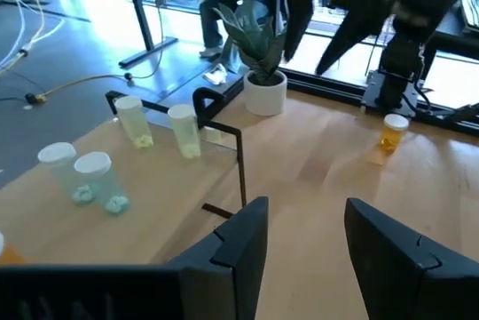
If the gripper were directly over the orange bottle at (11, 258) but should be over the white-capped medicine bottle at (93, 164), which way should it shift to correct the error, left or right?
right
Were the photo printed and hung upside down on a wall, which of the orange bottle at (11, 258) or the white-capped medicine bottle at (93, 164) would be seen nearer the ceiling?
the orange bottle
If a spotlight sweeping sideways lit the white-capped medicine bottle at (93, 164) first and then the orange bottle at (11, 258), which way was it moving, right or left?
left
